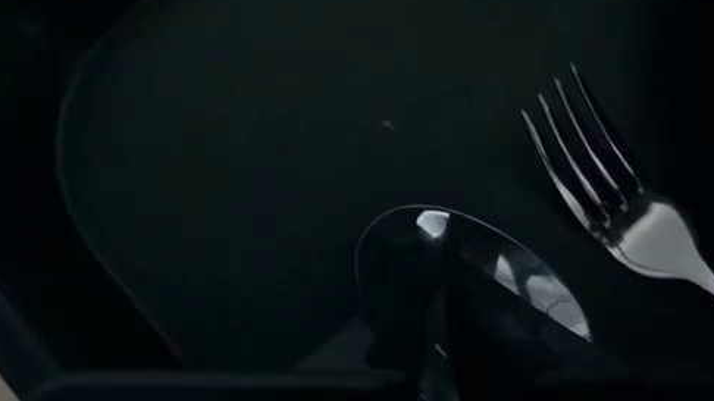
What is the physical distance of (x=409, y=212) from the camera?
4.55 inches

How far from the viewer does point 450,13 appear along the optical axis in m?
0.125

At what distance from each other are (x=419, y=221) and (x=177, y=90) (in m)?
0.073

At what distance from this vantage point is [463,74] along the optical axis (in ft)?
0.395

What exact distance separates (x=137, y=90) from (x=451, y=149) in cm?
8.4

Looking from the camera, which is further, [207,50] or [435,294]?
[207,50]

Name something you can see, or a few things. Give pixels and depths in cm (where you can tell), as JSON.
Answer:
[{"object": "spoon", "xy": [509, 272]}, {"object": "fork", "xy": [616, 204], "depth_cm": 10.8}]

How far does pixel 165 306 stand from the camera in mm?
122

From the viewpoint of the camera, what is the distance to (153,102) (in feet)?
0.426

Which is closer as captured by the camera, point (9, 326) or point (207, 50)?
point (9, 326)

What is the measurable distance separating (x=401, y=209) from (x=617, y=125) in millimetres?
57

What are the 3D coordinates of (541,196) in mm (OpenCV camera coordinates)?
(44, -1, 111)

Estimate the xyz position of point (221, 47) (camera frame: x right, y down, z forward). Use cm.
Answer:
(-3.6, -4.1, 13.0)

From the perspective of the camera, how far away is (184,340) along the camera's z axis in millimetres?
120

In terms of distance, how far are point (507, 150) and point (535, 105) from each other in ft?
0.045

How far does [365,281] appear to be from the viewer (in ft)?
0.378

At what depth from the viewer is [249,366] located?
11.8 cm
